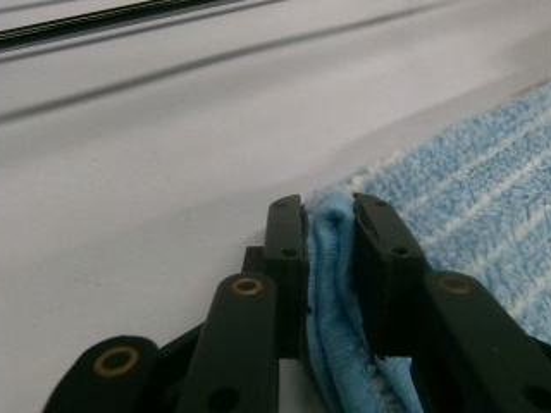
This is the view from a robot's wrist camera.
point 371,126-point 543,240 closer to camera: Point 543,240
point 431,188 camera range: 10.4 centimetres
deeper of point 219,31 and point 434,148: Point 219,31
